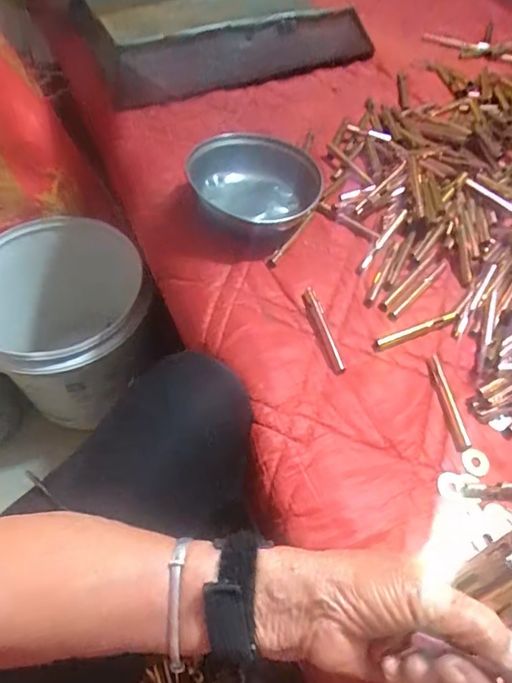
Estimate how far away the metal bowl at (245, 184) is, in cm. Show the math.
Edge pixels: (187, 180), (322, 180)
Actual size ≈ 14.4 cm
Size in the image = 322 − 187 = 135 px
Focal length ≈ 490 px
Distance from the camera = focal length × actual size ÷ size in the image = 490 × 14.4 ÷ 135 = 52.3 cm
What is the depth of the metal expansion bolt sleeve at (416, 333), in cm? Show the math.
Edge pixels: (374, 347), (458, 313)
Actual size ≈ 8.6 cm
Size in the image = √((458 − 374)² + (347 − 313)²) = 91 px
Distance from the camera = focal length × actual size ÷ size in the image = 490 × 8.6 ÷ 91 = 46.3 cm
